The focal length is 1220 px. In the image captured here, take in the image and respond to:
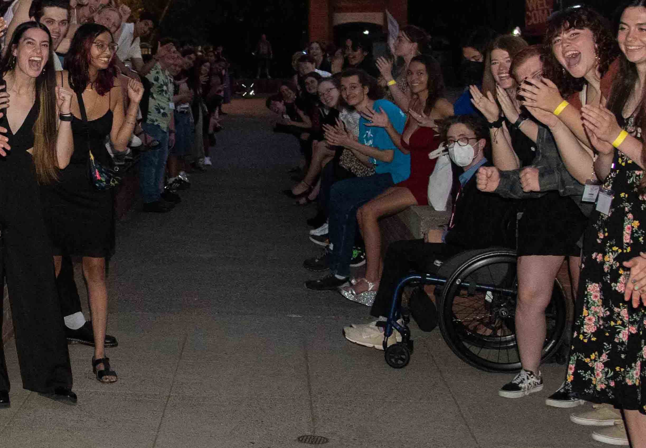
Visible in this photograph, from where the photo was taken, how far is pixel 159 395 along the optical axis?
693cm

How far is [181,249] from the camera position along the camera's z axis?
11844mm

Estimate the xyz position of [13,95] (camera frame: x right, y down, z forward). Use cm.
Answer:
(-176, -73, 681)

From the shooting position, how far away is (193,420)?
6.46m

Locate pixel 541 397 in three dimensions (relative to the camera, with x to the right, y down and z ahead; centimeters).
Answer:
(126, 100, 718)

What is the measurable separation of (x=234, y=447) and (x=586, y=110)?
7.84 feet

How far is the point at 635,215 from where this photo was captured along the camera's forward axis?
5.15 m

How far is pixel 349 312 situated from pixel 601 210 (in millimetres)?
4041

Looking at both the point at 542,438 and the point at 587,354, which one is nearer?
the point at 587,354

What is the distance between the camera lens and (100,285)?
7.16m

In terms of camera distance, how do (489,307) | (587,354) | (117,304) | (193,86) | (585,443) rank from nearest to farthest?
(587,354)
(585,443)
(489,307)
(117,304)
(193,86)

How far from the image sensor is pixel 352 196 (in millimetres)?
10127

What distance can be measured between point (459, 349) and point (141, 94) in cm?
411

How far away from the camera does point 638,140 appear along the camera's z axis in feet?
16.8

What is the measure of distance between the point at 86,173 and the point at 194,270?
373cm

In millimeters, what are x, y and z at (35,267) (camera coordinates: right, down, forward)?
(-1576, 236, 6575)

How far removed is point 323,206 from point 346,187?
260 cm

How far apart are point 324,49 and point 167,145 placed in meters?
5.93

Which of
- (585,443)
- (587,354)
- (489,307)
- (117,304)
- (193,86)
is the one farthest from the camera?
(193,86)

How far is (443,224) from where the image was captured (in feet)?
29.7

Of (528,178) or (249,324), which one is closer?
(528,178)

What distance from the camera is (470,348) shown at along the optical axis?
7.74 meters

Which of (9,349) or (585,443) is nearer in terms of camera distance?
(585,443)
